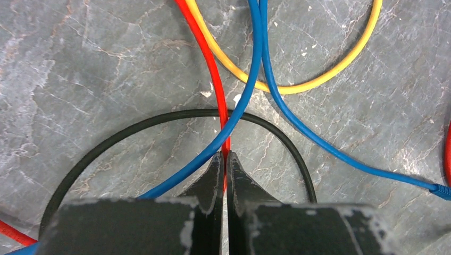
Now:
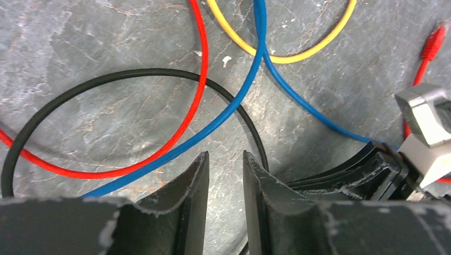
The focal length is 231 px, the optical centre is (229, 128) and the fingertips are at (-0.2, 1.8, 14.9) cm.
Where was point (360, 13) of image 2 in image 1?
[393, 30]
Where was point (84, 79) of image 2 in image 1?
[75, 134]
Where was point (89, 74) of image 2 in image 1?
[80, 128]
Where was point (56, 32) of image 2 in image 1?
[39, 85]
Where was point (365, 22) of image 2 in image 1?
[399, 41]
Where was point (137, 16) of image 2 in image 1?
[131, 58]
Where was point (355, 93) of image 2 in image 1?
[386, 123]
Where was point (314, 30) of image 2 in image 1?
[339, 55]
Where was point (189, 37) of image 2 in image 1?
[193, 76]
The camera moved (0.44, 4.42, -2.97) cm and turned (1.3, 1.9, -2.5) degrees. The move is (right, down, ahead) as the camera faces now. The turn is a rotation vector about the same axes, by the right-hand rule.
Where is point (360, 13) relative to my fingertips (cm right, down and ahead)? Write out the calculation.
In image 1: (393, 30)
Lens distortion: small
Without the rotation = (393, 30) rotated by (-1.3, -1.9, 2.5) degrees = (384, 45)
Parallax in y = 45 − 13 = 32 px
Pixels from centre = 45 − 128 = -83 px
Depth = (focal length × move down − pixels from centre × move ahead) / parallax = (231 × 4.42 − (-83) × (-2.97)) / 32 = (1021.02 − 246.51) / 32 = 774.51 / 32 = 24.2 cm
Right of the camera ≈ 13.9 cm
Down from the camera ≈ -12.3 cm
Offset = (right, down, depth) − fingertips = (13.9, -12.3, 24.2) − (-0.2, 1.8, 14.9) = (14.1, -14.1, 9.3) cm
Would the fingertips close on that exact spot? no
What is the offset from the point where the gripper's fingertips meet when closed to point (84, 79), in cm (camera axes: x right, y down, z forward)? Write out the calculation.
In image 1: (75, 134)
Lens distortion: small
Without the rotation = (75, 134) rotated by (-1.3, -1.9, 2.5) degrees = (63, 132)
Parallax in y = 132 − 79 = 53 px
Pixels from centre = 132 − 128 = 4 px
Depth = (focal length × move down − pixels from centre × move ahead) / parallax = (231 × 4.42 − 4 × (-2.97)) / 53 = (1021.02 − (-11.88)) / 53 = 1032.9 / 53 = 19.5 cm
Right of the camera = (x − centre x) × depth / focal length = (84 − 229) × 19.5 / 231 = -12.2 cm
Down from the camera = (y − centre y) × depth / focal length = (79 − 128) × 19.5 / 231 = -4.1 cm
Offset = (right, down, depth) − fingertips = (-12.2, -4.1, 19.5) − (-0.2, 1.8, 14.9) = (-12.0, -5.9, 4.6) cm
Would the fingertips close on that exact spot? no
